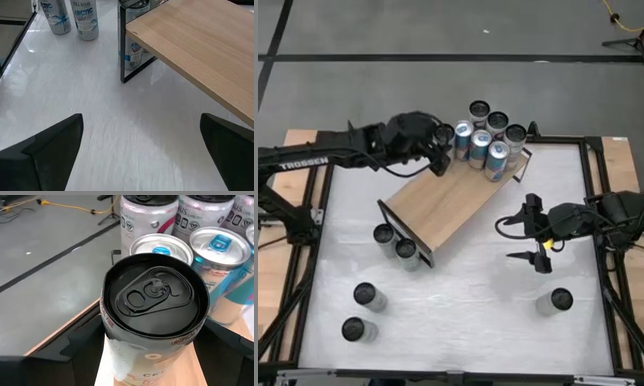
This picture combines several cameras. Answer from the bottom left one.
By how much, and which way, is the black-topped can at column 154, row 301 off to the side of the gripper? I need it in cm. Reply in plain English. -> 0.3 centimeters right or so.
